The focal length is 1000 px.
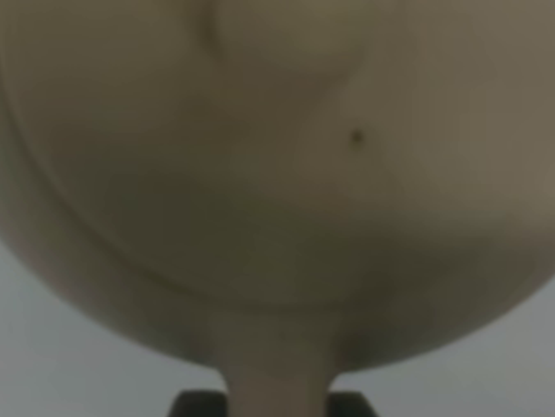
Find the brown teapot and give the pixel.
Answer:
(293,53)

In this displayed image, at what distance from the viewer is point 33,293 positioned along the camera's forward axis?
0.236 metres

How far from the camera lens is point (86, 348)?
245mm

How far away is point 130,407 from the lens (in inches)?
10.01

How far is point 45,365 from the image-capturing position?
24.9 centimetres
